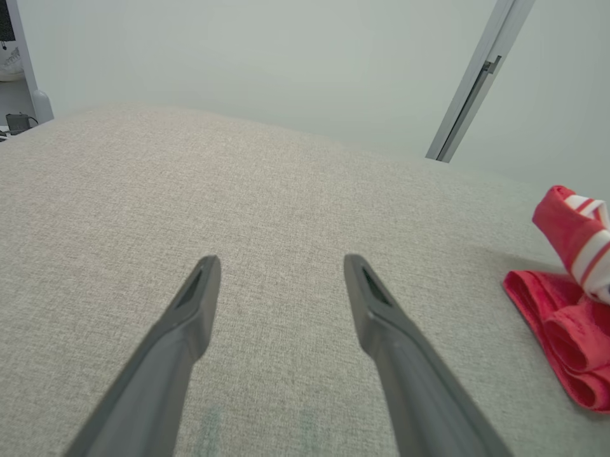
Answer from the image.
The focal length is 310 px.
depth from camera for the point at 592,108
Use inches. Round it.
Close to 22 in.
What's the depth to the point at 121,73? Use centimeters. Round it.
It's 59 cm away.
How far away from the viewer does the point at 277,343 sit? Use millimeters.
About 179 mm from the camera.
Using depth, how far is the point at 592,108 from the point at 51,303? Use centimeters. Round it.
Around 82 cm.
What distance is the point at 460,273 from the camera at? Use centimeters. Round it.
That's 25 cm.
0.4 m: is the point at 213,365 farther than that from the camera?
No
